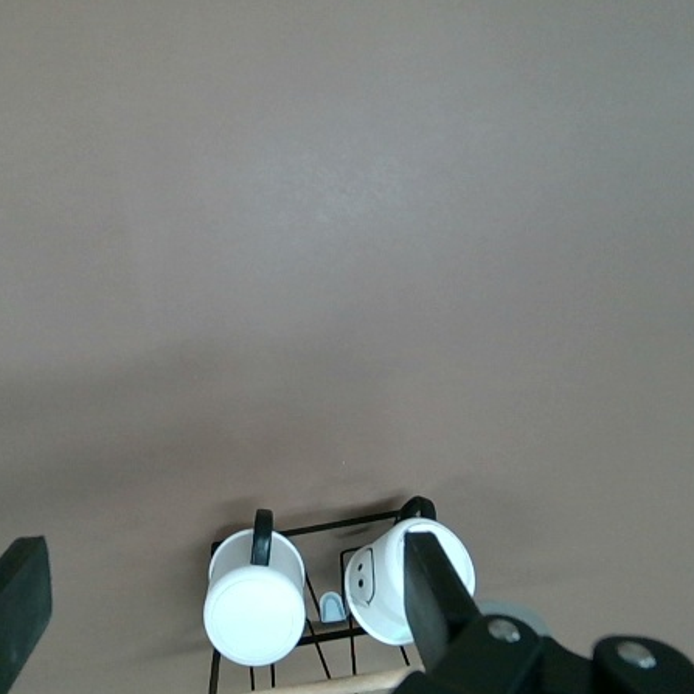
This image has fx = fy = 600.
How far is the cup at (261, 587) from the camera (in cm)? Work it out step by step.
Actual size ~ 8.2 cm
Edge pixels: (208, 587), (301, 587)
Size in pixels = 301 - 208 = 93 px
Depth = focal length * actual size / size in pixels = 600 * 8.2 / 93 = 52.9 cm
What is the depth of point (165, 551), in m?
0.662
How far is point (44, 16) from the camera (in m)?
0.591
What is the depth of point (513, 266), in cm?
63.0
